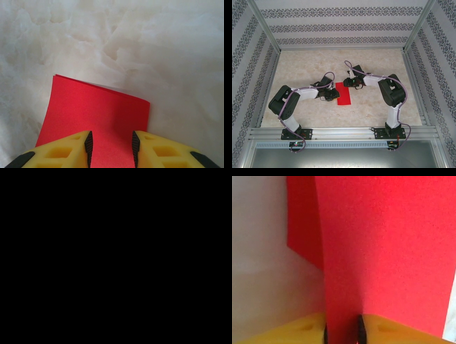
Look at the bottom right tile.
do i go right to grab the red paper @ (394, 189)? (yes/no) Yes
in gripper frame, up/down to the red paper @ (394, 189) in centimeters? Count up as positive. +3.9
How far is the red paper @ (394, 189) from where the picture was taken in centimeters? 10.3
